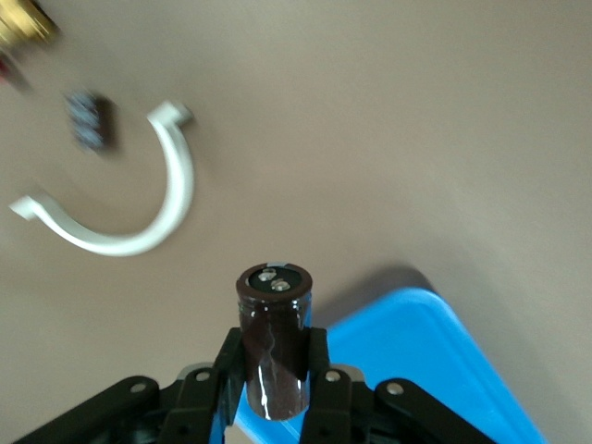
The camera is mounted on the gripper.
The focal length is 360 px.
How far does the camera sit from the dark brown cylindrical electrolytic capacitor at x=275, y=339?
133 millimetres
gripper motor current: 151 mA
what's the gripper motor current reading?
151 mA
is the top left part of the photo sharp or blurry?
a bit blurry
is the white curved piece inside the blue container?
no, it's lying on the plain surface away from it.
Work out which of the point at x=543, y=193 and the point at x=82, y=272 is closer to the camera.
The point at x=543, y=193
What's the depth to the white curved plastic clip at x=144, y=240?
343 millimetres
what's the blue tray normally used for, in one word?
holding
